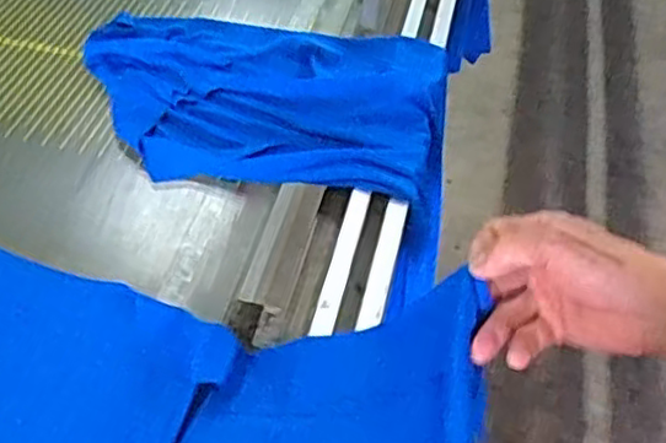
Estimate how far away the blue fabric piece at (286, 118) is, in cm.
79.2
